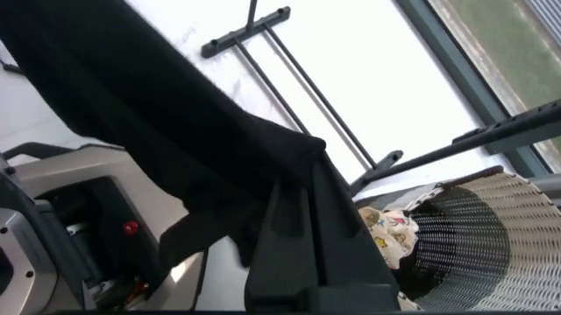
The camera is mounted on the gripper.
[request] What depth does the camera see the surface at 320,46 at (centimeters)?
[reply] The depth is 115 cm.
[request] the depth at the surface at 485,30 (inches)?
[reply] Looks like 45 in.
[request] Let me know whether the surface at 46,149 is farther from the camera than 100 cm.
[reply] no
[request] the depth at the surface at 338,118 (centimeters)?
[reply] 107 cm, roughly.
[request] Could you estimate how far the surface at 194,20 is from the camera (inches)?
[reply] Approximately 41 in.
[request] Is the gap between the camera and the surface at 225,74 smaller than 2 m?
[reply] yes
